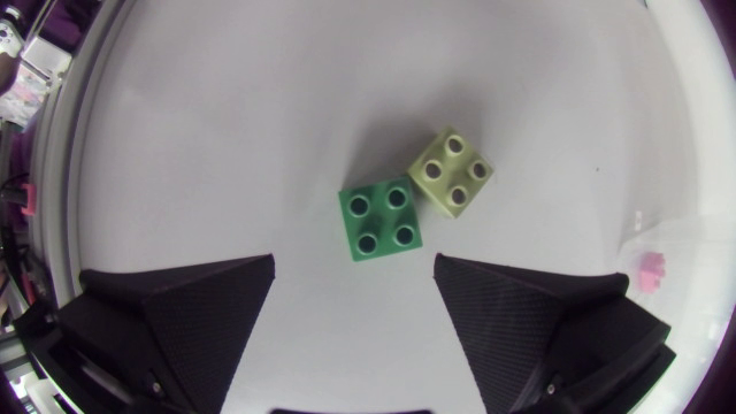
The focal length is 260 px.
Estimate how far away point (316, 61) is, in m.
0.133
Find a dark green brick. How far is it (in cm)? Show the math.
Position in the image: (380, 213)
Endpoints: (346, 227), (414, 211)
Size in the image = sqrt((414 - 346)**2 + (227 - 211)**2) = 70 px
Physical size ~ 3.0 cm
Depth = focal length * physical size / size in the image = 260 * 3.0 / 70 = 11.1 cm
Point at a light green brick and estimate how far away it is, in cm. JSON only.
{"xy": [451, 171], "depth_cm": 11.1}
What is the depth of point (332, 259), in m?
0.128
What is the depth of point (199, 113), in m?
0.131
